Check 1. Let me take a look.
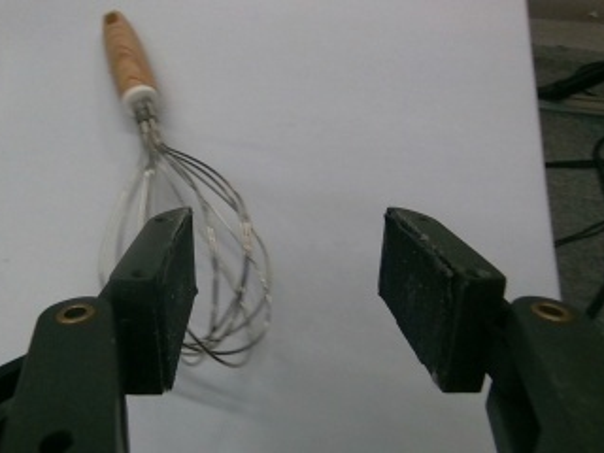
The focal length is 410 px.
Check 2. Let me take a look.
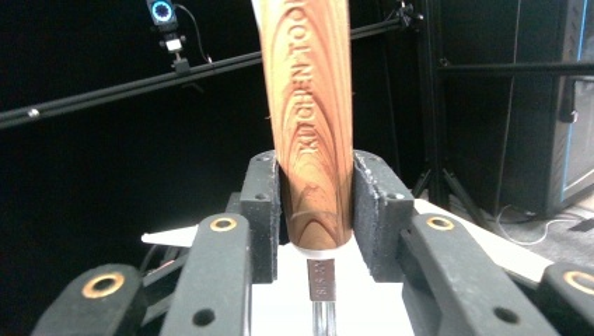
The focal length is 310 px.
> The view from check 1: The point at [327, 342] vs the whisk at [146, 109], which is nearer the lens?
point at [327, 342]
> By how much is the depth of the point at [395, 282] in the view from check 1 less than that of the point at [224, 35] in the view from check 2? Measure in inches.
36.0
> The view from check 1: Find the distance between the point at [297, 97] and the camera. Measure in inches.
9.2
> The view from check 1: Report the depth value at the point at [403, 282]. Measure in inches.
3.8
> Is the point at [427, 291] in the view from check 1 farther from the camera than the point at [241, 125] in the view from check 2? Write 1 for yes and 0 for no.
0
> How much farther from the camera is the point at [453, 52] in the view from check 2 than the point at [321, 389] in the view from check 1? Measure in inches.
44.4
